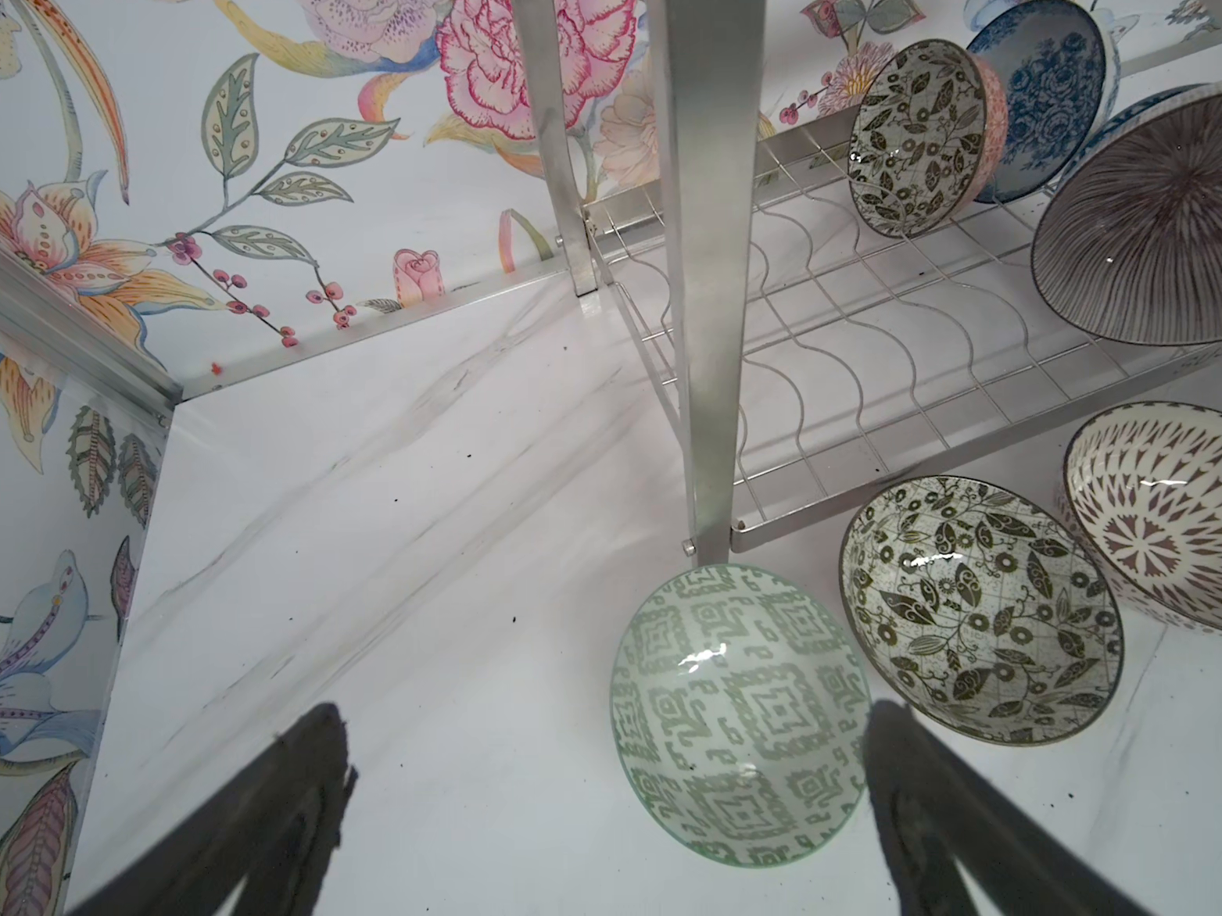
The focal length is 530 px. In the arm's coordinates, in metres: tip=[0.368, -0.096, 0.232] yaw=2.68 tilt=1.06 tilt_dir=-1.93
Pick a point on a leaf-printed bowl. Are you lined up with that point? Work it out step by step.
Leaf-printed bowl: pixel (976, 595)
Spot straight below the gripper: (669, 780)
Offset right in the picture ~ 0.174 m
Offset up in the picture ~ 0.080 m
Picture right, in the arm's axes = (cos(yaw), sin(yaw)) = (cos(2.68), sin(2.68)) = (-0.895, 0.445)
Picture up, in the arm's axes = (-sin(yaw), cos(yaw)) = (-0.445, -0.895)
Move = offset right * picture right + offset up * picture up = 0.174 * (-0.895, 0.445) + 0.080 * (-0.445, -0.895) = (-0.191, 0.006) m
Goal = tip + move = (0.368, -0.096) + (-0.191, 0.006) = (0.177, -0.090) m
Distance to move = sqrt((-0.191)**2 + 0.006**2) = 0.191 m
Lined up (within 0.02 m)? 0.191 >= 0.02, so no
